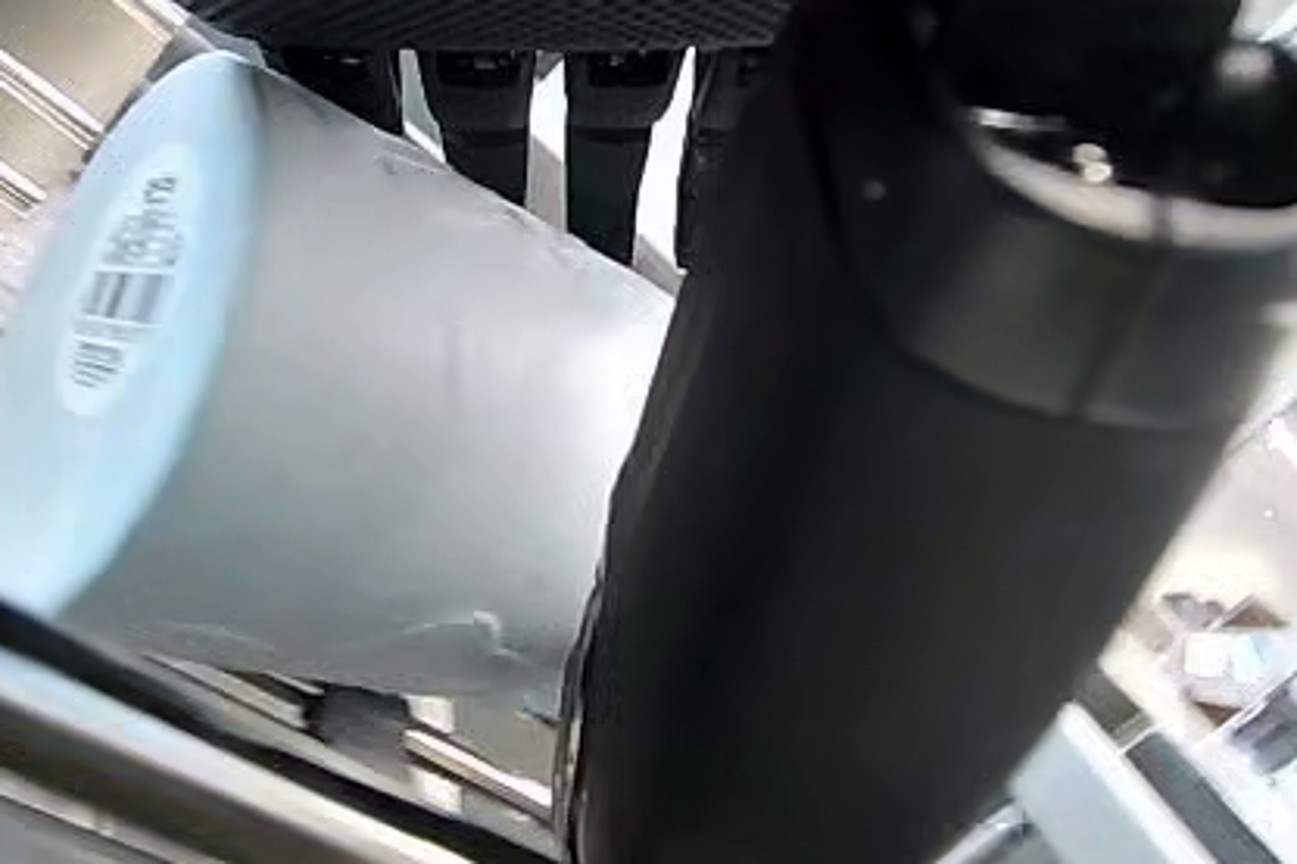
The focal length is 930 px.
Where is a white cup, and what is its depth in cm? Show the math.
Location: (338, 432)
Endpoints: (222, 663), (409, 147)
Apparent span = sqrt((409 - 222)**2 + (663 - 147)**2) = 549 px
True span ~ 5.3 cm
Depth = focal length * true span / apparent span = 930 * 5.3 / 549 = 9.0 cm
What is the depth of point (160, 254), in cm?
8.9
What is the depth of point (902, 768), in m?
0.064
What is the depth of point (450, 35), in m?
0.087
